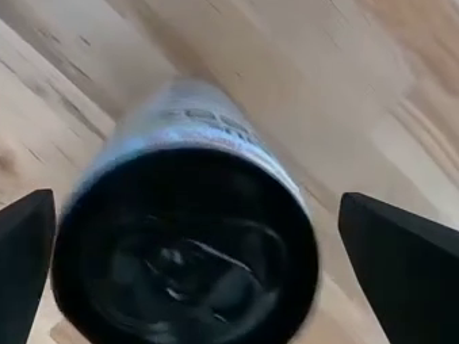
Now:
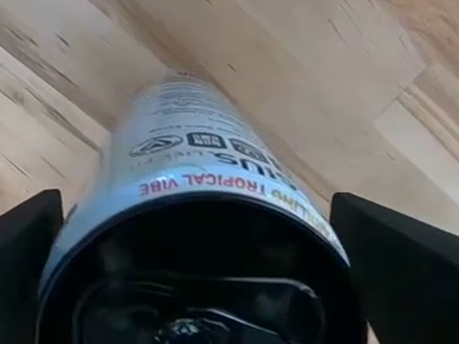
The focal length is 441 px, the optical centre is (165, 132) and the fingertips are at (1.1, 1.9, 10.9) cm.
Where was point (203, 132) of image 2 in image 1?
[199, 109]
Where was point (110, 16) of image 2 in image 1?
[127, 20]
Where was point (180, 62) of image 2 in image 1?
[190, 67]
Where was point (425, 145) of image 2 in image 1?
[415, 157]
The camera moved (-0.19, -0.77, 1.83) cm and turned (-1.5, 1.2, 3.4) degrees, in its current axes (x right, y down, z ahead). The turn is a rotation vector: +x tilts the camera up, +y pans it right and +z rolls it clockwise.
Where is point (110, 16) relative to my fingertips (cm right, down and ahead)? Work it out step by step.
In image 1: (127, 20)
Lens distortion: small
Corrected for the turn = (127, 20) rotated by (1.5, -1.2, -3.4) degrees = (110, 10)
Parallax in y = 10 - 16 = -6 px, too small to triangulate
Estimated depth ≈ 20.9 cm
Right of the camera = (x - centre x) · depth / focal length = (110 - 165) · 20.9 / 441 = -2.6 cm
Down from the camera = (y - centre y) · depth / focal length = (16 - 132) · 20.9 / 441 = -5.5 cm
From the fingertips = (right, down, depth) - fingertips = (-2.6, -5.5, 20.9) - (1.1, 1.9, 10.9) = (-3.7, -7.4, 10.0) cm
Would closing now pinch that exact spot? no
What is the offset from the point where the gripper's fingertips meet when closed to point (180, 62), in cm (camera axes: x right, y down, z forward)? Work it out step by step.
In image 1: (190, 67)
Lens distortion: small
Corrected for the turn = (190, 67) rotated by (1.5, -1.2, -3.4) degrees = (177, 54)
Parallax in y = 54 - 62 = -8 px, too small to triangulate
Estimated depth ≈ 21.5 cm
Right of the camera = (x - centre x) · depth / focal length = (180 - 165) · 21.5 / 441 = 0.7 cm
Down from the camera = (y - centre y) · depth / focal length = (62 - 132) · 21.5 / 441 = -3.4 cm
From the fingertips = (right, down, depth) - fingertips = (0.7, -3.4, 21.5) - (1.1, 1.9, 10.9) = (-0.4, -5.3, 10.6) cm
Would closing now pinch that exact spot? no
